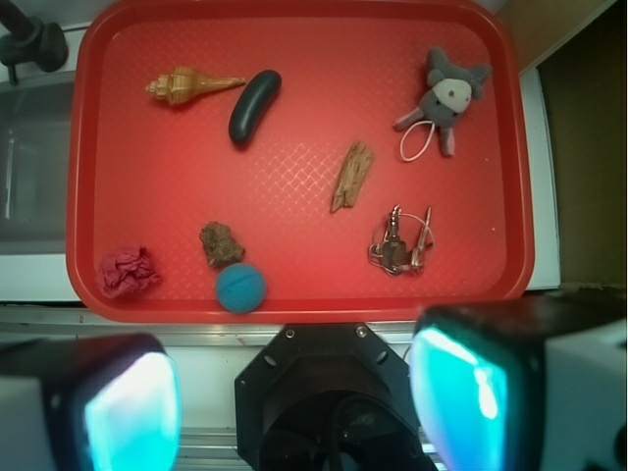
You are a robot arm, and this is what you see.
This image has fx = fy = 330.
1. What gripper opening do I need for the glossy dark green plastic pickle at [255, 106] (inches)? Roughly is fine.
1 in
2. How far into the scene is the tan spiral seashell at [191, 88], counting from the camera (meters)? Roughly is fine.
0.27 m
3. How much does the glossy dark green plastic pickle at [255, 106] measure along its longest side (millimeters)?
68 mm
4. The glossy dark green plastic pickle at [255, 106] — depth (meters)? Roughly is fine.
0.26 m
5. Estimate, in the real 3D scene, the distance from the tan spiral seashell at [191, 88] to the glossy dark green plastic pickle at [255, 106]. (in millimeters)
58 mm
